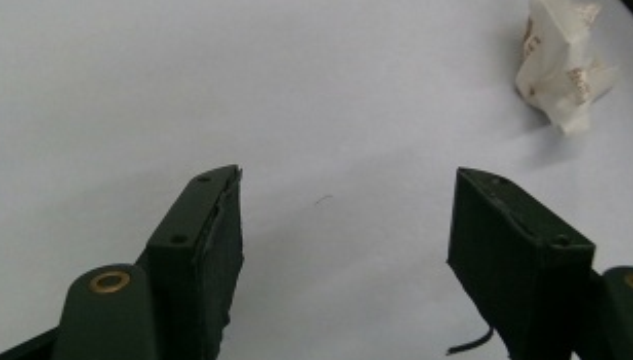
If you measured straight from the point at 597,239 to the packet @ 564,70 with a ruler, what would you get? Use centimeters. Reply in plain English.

The real-world distance between the point at 597,239 and the packet @ 564,70 is approximately 5.4 cm.

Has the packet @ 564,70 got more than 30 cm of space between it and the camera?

No

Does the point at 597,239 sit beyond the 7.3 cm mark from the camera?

Yes

